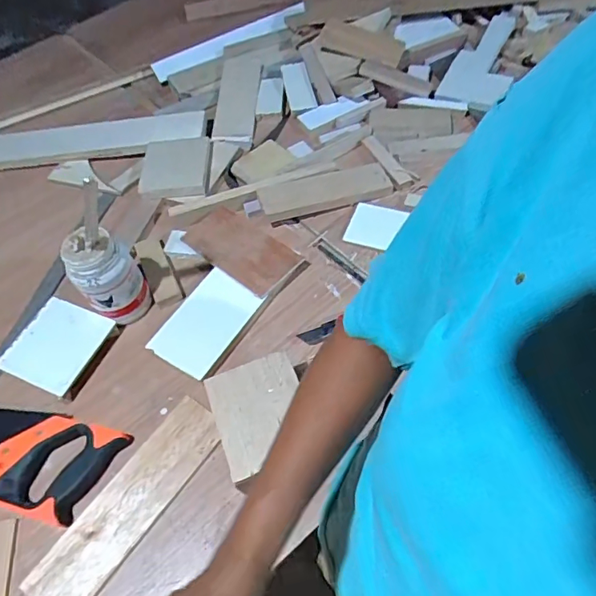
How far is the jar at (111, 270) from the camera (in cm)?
65.2
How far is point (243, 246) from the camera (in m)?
0.717
